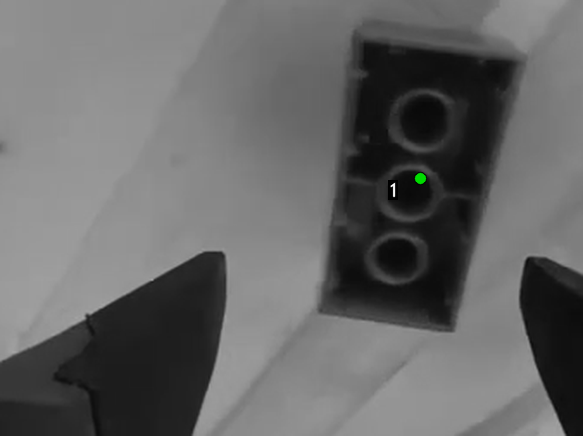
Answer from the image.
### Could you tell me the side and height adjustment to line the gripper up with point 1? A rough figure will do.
10 mm to the right, 15 mm up

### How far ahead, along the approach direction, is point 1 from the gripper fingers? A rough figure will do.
about 16 mm

